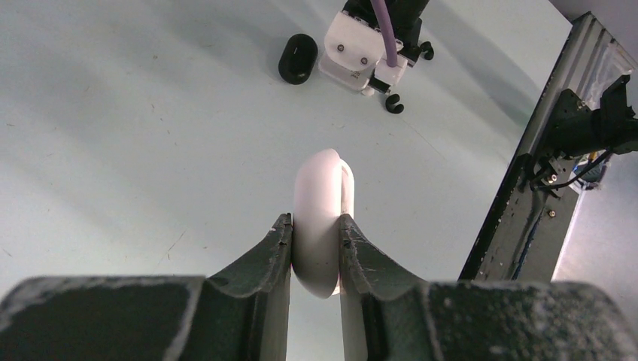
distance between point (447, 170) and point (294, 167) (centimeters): 22.0
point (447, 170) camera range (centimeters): 45.3
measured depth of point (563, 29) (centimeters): 60.6
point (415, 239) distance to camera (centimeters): 41.5
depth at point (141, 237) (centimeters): 31.3
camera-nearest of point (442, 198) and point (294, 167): point (294, 167)
